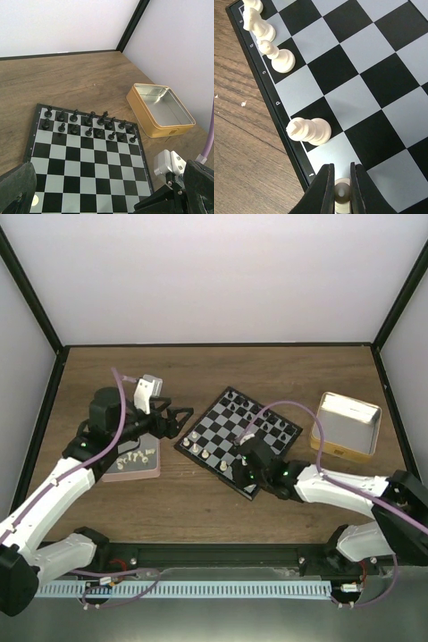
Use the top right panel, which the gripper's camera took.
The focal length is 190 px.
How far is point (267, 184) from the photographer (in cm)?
16.8

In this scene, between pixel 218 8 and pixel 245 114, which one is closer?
pixel 245 114

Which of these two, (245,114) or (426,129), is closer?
(426,129)

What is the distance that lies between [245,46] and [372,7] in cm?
11.9

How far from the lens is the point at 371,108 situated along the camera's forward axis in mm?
137

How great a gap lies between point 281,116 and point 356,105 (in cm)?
6.1

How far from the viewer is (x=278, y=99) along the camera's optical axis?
0.16 meters

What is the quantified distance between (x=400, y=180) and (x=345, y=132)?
49 millimetres

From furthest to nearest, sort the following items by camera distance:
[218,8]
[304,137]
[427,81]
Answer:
[218,8]
[427,81]
[304,137]

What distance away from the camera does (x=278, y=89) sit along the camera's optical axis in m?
0.16

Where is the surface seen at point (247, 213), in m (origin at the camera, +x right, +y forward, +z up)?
(-0.062, 0.169, -0.090)

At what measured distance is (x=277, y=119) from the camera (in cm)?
15.9

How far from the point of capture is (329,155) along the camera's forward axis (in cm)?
14.0

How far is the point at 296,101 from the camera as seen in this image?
6.17 inches

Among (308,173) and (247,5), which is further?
(247,5)

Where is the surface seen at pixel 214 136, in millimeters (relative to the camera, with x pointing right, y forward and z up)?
(-102, 195, -28)

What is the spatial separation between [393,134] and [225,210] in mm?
157

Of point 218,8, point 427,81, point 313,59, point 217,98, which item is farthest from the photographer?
point 218,8

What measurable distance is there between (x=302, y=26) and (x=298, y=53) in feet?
0.08

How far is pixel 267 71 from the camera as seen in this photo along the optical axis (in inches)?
6.75

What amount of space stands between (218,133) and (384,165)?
0.513ft

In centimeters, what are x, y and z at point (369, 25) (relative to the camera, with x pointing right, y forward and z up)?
(3.8, 15.1, 6.6)

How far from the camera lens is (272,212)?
0.16m
